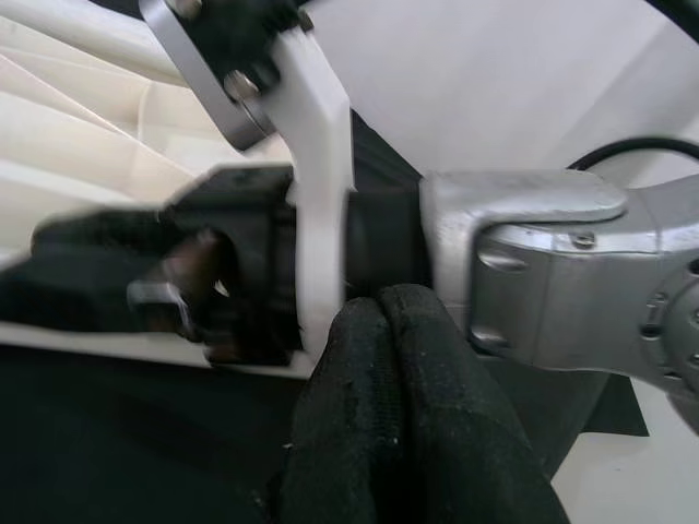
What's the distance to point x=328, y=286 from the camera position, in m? 0.12 metres.
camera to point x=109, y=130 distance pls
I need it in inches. 10 inches.
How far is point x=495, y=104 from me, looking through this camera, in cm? 64 centimetres.
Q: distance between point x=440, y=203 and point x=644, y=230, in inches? 2 inches.
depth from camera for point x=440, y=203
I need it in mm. 127 millimetres.
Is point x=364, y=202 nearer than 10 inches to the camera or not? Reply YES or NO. YES.
